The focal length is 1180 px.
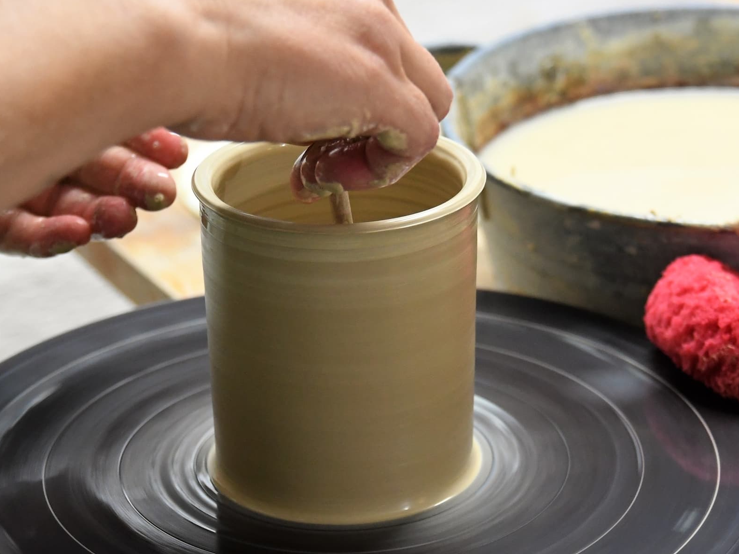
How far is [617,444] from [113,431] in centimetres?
32

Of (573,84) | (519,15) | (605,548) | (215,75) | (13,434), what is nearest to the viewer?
(215,75)

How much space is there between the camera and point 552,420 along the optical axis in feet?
2.49

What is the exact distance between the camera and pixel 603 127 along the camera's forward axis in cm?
108

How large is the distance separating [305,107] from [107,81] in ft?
0.32

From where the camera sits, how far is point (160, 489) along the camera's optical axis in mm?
718

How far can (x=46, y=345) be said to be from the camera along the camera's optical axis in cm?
85

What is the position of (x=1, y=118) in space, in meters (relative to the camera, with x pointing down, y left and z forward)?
(-0.06, 0.15, 0.48)

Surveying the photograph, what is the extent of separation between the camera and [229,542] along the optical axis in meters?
0.67

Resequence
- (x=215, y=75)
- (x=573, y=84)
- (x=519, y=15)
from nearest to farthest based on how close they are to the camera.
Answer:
(x=215, y=75), (x=573, y=84), (x=519, y=15)

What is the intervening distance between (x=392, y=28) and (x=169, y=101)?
0.12 metres

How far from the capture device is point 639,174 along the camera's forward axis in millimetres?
985

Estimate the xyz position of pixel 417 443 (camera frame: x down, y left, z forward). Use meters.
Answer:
(0.10, -0.03, 0.69)

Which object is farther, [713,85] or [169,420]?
[713,85]

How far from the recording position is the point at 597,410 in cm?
76

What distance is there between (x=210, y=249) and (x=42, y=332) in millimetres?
1519

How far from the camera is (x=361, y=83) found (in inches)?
22.2

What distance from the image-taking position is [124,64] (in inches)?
19.7

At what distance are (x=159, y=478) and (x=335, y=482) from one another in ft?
0.38

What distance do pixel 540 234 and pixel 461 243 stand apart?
0.67 ft

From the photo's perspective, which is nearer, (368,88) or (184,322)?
(368,88)

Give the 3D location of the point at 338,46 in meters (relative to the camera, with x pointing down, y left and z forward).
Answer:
(-0.11, 0.01, 0.56)
